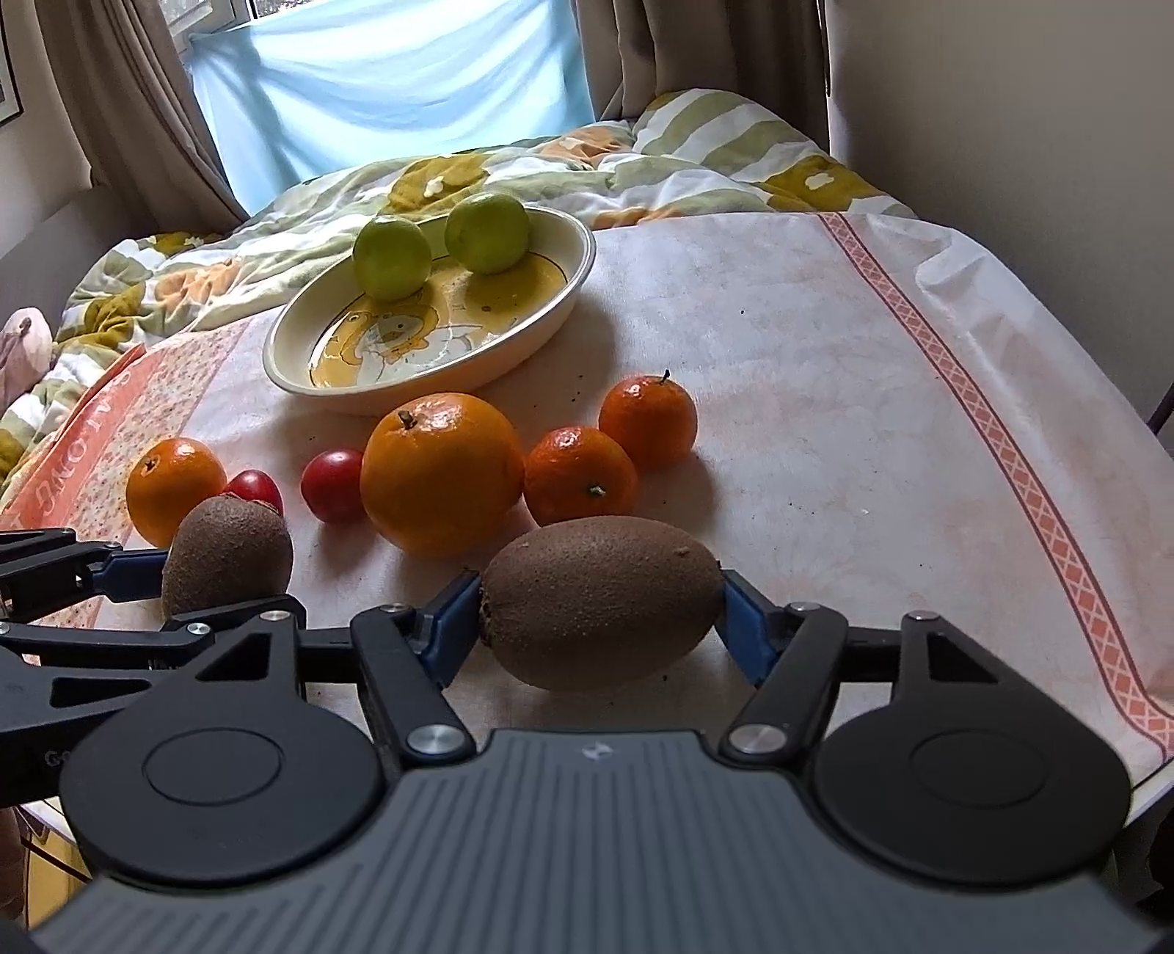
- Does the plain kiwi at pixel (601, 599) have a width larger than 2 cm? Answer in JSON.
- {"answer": true}
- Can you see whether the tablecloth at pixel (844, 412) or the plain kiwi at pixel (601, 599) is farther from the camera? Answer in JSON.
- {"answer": "tablecloth"}
